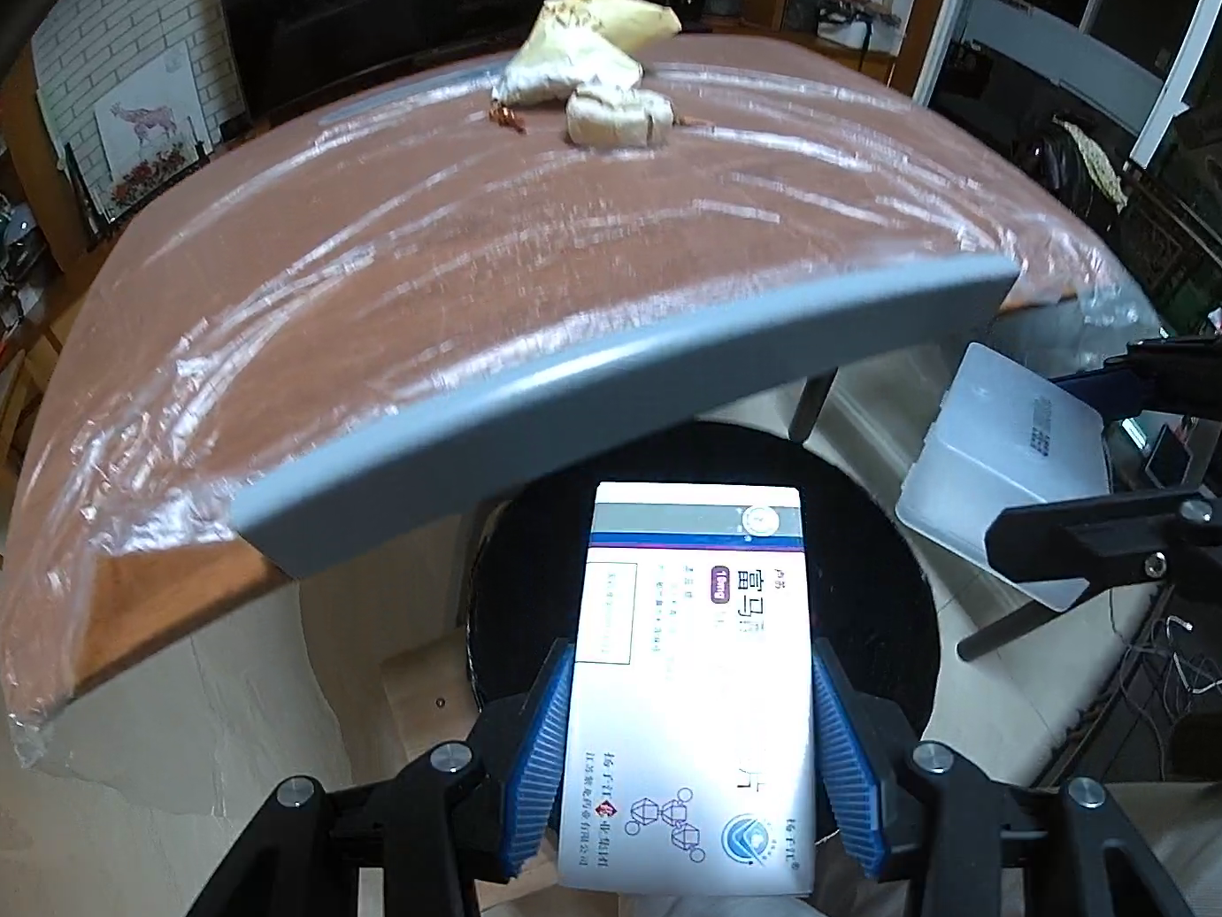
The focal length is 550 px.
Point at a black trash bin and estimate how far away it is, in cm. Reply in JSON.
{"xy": [872, 586], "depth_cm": 26.1}
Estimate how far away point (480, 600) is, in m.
0.234
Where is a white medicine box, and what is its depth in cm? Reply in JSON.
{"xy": [695, 683], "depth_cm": 10.1}
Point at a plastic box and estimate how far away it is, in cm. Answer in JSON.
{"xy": [1004, 471], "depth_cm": 10.2}
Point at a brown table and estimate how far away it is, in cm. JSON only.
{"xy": [429, 258], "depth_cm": 17.0}
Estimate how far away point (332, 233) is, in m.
0.178
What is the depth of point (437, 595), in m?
0.824
